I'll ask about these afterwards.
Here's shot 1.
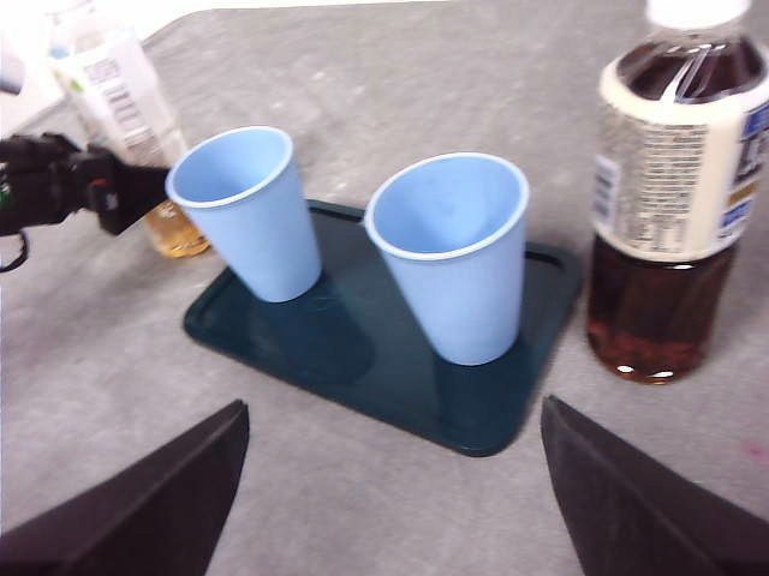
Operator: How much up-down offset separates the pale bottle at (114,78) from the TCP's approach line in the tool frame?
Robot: up: 70mm
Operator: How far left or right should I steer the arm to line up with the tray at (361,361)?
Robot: left: 21mm
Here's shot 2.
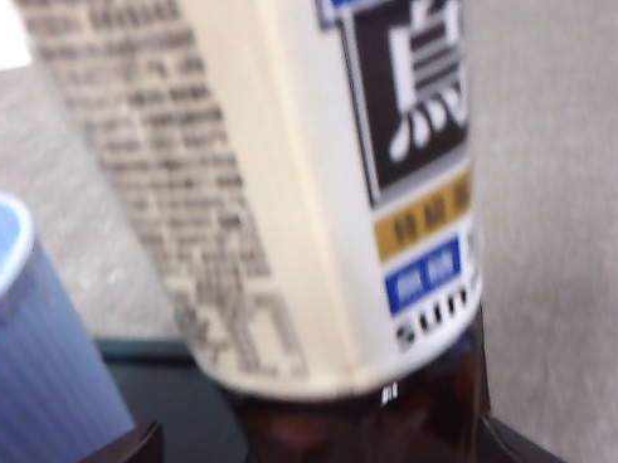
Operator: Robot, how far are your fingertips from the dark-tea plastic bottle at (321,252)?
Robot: 54mm
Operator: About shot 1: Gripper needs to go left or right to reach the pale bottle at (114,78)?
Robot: left
